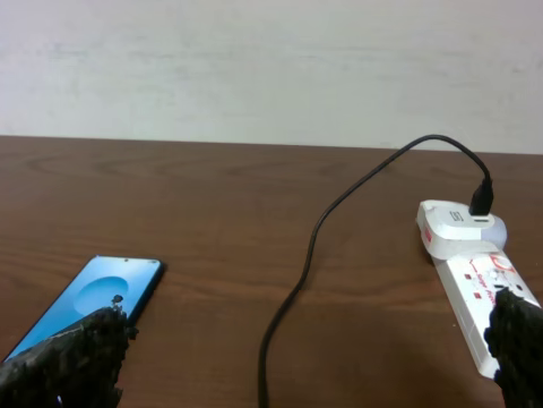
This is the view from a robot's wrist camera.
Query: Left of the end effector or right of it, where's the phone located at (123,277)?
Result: Left
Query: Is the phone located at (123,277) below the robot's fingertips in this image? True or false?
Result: False
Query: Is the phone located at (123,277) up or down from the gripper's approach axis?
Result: Down
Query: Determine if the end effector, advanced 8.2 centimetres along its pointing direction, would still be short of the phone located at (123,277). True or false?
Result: True
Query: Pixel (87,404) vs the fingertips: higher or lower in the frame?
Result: Lower
